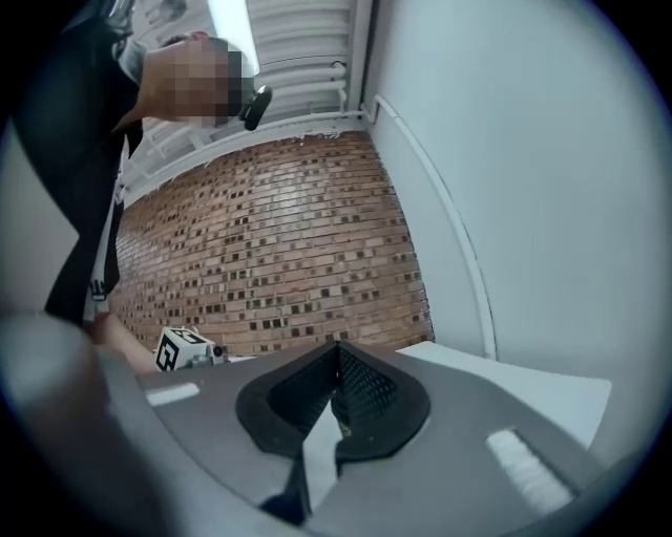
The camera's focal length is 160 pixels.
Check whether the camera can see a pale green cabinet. no
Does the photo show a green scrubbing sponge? no
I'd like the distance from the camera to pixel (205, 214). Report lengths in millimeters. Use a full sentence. From the viewpoint of this photo, pixel (205, 214) is 938 millimetres away.
